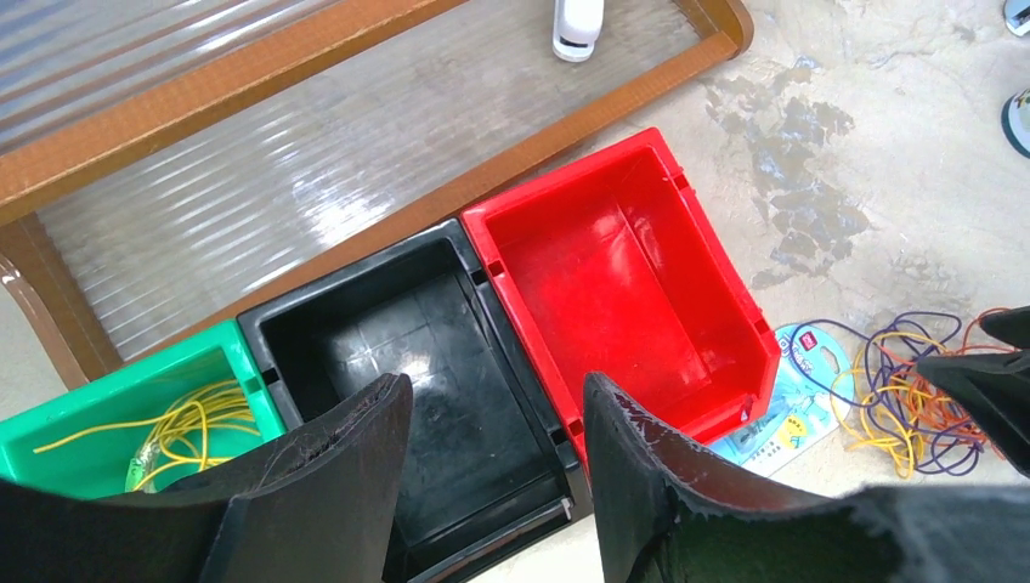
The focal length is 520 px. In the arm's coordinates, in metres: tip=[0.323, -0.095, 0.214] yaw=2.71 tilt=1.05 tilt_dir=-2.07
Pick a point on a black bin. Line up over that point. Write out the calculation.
Black bin: pixel (402, 315)
Where the gripper would land: (468, 398)
Gap right in the picture ≈ -0.043 m
Gap up in the picture ≈ 0.052 m
Picture right, in the arm's axes = (cos(yaw), sin(yaw)) = (cos(2.71), sin(2.71)) = (-0.908, 0.418)
Picture up, in the arm's axes = (-sin(yaw), cos(yaw)) = (-0.418, -0.908)
Move = gap right × picture right + gap up × picture up = -0.043 × (-0.908, 0.418) + 0.052 × (-0.418, -0.908) = (0.017, -0.065) m
Target = tip + move = (0.323, -0.095) + (0.017, -0.065) = (0.340, -0.160) m
Length of the move = √(0.017² + (-0.065)²) = 0.067 m
Already lined up (within 0.02 m)? 0.067 ≥ 0.02, so no
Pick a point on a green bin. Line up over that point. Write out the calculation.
Green bin: pixel (80, 470)
Where the gripper would land: (468, 398)
Gap right in the picture ≈ -0.197 m
Gap up in the picture ≈ -0.040 m
Picture right, in the arm's axes = (cos(yaw), sin(yaw)) = (cos(2.71), sin(2.71)) = (-0.908, 0.418)
Picture up, in the arm's axes = (-sin(yaw), cos(yaw)) = (-0.418, -0.908)
Move = gap right × picture right + gap up × picture up = -0.197 × (-0.908, 0.418) + (-0.040) × (-0.418, -0.908) = (0.196, -0.046) m
Target = tip + move = (0.323, -0.095) + (0.196, -0.046) = (0.519, -0.141) m
Length of the move = √(0.196² + (-0.046)²) = 0.201 m
Already lined up (within 0.02 m)? 0.201 ≥ 0.02, so no
